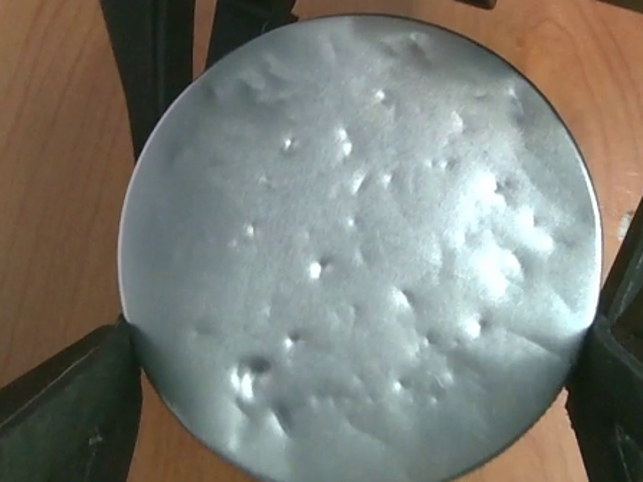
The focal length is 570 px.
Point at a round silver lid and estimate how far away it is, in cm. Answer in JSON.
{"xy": [361, 222], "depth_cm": 9.6}
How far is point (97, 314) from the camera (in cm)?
15.9
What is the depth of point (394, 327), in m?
0.091
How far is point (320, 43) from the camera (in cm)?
9.9
